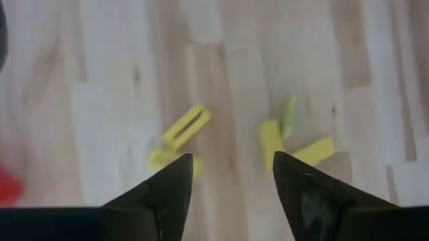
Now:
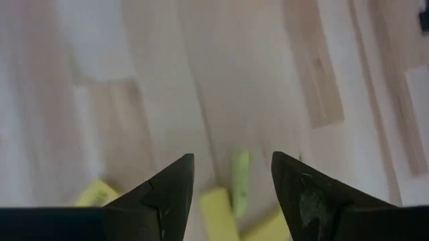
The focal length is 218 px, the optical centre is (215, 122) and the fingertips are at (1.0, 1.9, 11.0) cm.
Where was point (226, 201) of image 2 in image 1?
[277, 127]
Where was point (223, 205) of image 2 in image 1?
[275, 129]
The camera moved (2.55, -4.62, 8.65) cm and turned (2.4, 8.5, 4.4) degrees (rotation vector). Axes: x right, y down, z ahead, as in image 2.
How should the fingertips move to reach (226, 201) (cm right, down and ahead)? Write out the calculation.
In image 1: (277, 127)
Lens distortion: small
Corrected for the turn = (277, 127) rotated by (-2.4, -8.5, -4.4) degrees = (244, 132)
Disparity in y = 132 - 201 = -69 px
Pixels from centre = 132 - 122 = 10 px
Depth = (focal length × move down - pixels from centre × move ahead) / disparity = (218 × (-4.62) - 10 × 8.65) / (-69) = (-1007.16 - 86.5) / (-69) = -1093.66 / (-69) = 15.9 cm
Right of the camera = (x - centre x) × depth / focal length = (226 - 215) × 15.9 / 218 = 0.8 cm
Down from the camera = (y - centre y) × depth / focal length = (201 - 122) × 15.9 / 218 = 5.8 cm
From the fingertips = (right, down, depth) - fingertips = (0.8, 5.8, 15.9) - (1.0, 1.9, 11.0) = (-0.2, 3.9, 4.9) cm
Would the fingertips close on that exact spot? no
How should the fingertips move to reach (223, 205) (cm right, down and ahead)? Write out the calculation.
In image 1: (275, 129)
Lens distortion: small
Corrected for the turn = (275, 129) rotated by (-2.4, -8.5, -4.4) degrees = (242, 135)
Disparity in y = 135 - 205 = -70 px
Pixels from centre = 135 - 122 = 13 px
Depth = (focal length × move down - pixels from centre × move ahead) / disparity = (218 × (-4.62) - 13 × 8.65) / (-70) = (-1007.16 - 112.45) / (-70) = -1119.61 / (-70) = 16.0 cm
Right of the camera = (x - centre x) × depth / focal length = (223 - 215) × 16.0 / 218 = 0.6 cm
Down from the camera = (y - centre y) × depth / focal length = (205 - 122) × 16.0 / 218 = 6.1 cm
From the fingertips = (right, down, depth) - fingertips = (0.6, 6.1, 16.0) - (1.0, 1.9, 11.0) = (-0.4, 4.2, 5.0) cm
Would the fingertips close on that exact spot? no
